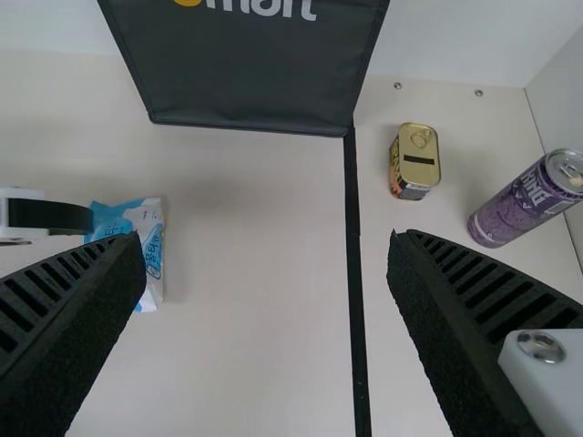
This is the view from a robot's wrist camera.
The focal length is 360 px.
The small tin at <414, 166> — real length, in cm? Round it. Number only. 11
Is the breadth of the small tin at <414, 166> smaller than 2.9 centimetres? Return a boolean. False
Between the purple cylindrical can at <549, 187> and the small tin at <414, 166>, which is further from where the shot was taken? small tin
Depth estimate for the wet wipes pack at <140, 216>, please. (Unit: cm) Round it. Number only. 42
